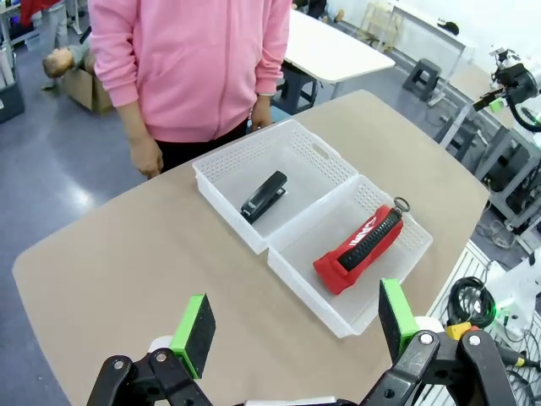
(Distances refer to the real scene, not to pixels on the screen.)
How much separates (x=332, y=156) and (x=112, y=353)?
23.38 inches

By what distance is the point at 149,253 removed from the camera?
52.8 centimetres

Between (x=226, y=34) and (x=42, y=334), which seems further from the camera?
(x=226, y=34)

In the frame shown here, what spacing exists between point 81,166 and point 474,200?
2.088m

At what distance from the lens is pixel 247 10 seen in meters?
0.578

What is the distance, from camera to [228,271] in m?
0.540

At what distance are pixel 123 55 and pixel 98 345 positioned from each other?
0.565 metres

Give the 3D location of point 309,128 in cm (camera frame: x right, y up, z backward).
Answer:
(10.4, 22.3, -83.2)

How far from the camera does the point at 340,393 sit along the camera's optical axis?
43.9 centimetres

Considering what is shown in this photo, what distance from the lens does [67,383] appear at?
354mm

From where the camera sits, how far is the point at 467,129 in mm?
2074

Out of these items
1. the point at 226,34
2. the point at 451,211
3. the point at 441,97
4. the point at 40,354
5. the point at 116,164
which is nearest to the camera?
the point at 226,34

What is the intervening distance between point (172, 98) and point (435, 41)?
148.64 inches

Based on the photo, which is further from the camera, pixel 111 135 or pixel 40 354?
pixel 111 135

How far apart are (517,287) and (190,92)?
0.997 metres

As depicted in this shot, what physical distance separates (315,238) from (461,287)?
0.492 meters

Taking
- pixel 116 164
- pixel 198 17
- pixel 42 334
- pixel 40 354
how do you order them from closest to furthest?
pixel 42 334 < pixel 198 17 < pixel 40 354 < pixel 116 164

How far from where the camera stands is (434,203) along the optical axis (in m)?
0.757

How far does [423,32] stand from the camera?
10.169 ft

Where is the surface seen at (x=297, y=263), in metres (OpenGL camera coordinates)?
(0.049, -0.105, -0.575)

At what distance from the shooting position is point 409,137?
92.4 centimetres

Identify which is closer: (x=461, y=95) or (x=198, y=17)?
(x=198, y=17)

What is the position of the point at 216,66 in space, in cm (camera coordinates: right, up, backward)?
(-12.4, 31.6, -62.7)
